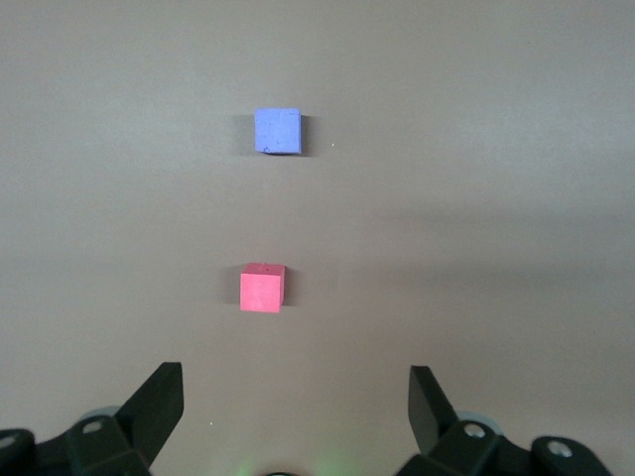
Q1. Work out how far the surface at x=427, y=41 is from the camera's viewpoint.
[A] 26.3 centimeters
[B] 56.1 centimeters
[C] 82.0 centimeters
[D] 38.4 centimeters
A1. B

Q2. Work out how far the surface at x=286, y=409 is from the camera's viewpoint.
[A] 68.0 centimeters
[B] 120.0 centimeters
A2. A

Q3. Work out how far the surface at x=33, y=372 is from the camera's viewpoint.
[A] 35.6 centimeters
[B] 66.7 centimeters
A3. B

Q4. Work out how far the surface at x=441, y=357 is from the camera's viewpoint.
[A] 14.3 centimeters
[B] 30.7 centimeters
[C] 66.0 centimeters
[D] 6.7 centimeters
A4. C

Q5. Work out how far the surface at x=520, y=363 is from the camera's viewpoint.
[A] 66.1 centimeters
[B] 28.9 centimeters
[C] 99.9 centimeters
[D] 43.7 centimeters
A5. A

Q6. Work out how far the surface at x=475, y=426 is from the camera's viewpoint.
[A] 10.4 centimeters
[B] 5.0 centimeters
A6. A

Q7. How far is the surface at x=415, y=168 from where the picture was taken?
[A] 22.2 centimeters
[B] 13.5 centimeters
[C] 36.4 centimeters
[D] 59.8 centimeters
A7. D

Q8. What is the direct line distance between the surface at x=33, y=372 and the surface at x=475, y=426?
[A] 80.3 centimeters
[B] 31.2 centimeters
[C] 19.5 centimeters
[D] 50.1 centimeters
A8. A

